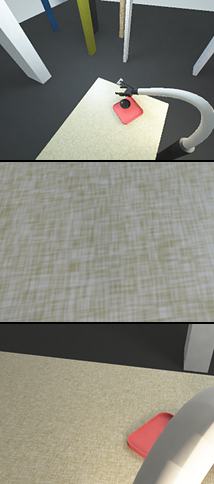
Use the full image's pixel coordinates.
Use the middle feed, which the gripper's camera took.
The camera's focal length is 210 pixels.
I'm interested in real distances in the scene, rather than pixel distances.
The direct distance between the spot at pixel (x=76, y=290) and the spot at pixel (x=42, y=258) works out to 42 mm.
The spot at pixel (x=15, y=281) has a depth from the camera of 174 mm.
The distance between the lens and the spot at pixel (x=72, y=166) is 234 mm.
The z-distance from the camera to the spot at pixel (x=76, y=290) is 155 mm.
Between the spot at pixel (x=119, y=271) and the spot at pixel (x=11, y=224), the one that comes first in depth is the spot at pixel (x=119, y=271).
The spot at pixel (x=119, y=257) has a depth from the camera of 160 mm.
